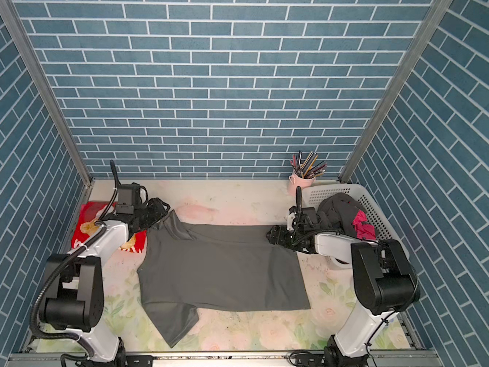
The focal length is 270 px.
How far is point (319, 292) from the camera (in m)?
0.906
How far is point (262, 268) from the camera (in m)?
0.957
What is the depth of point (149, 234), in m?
1.043
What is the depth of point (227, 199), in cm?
116.8
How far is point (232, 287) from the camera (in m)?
0.904
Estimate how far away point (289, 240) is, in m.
0.878
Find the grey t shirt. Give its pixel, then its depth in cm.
(186, 272), 94.6 cm
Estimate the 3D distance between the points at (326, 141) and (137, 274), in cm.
91.3
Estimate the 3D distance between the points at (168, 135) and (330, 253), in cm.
74.5
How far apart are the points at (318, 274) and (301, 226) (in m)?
0.244
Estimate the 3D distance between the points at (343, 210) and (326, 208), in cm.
6.0
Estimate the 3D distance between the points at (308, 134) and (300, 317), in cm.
69.2
